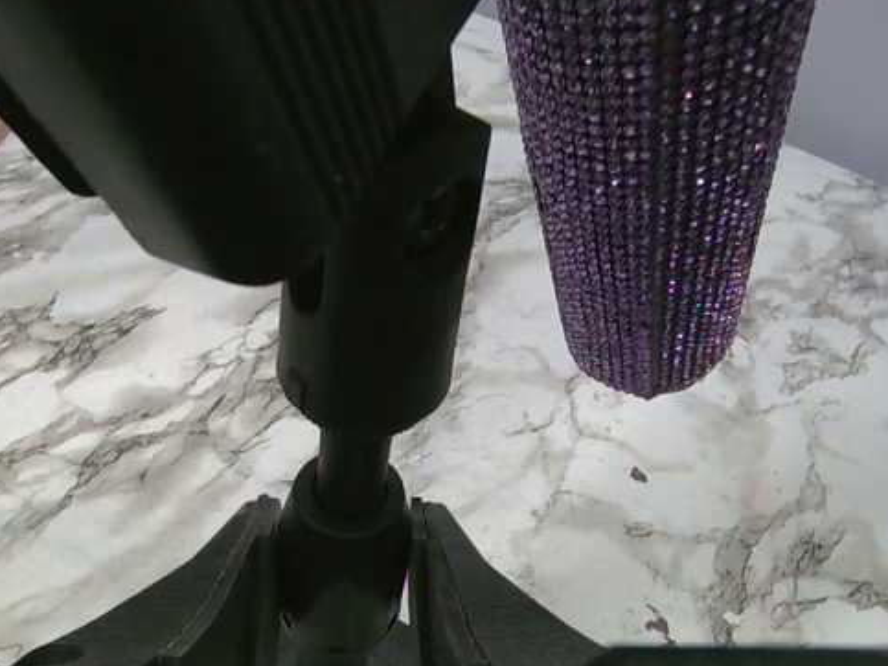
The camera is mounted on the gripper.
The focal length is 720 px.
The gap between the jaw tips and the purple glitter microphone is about 4 in.
